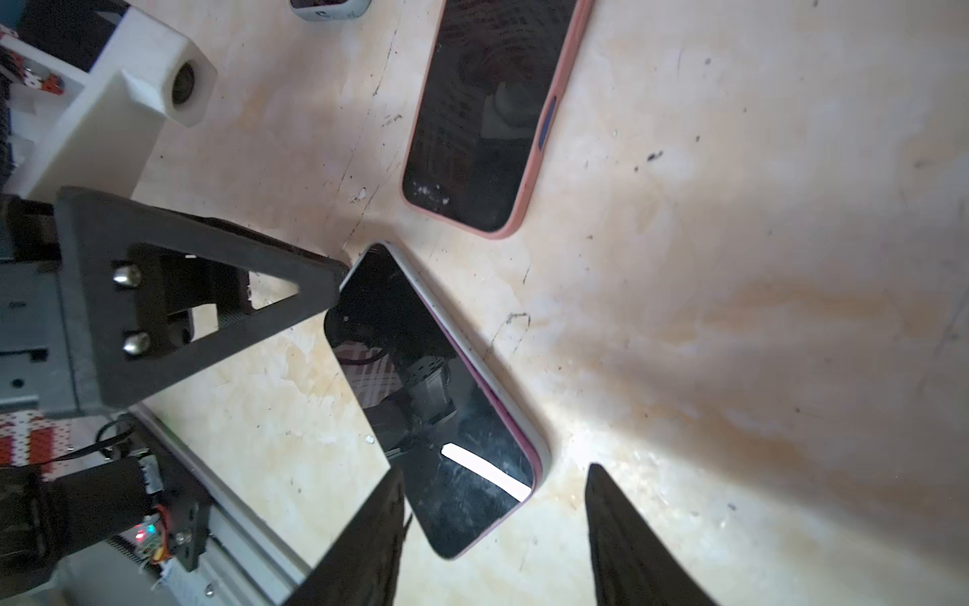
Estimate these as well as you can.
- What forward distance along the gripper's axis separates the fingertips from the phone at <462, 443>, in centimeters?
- 5.3 cm
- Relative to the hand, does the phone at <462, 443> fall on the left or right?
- Left
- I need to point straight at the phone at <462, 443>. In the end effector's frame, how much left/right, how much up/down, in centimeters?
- Left by 1.2 cm, then down by 4.3 cm
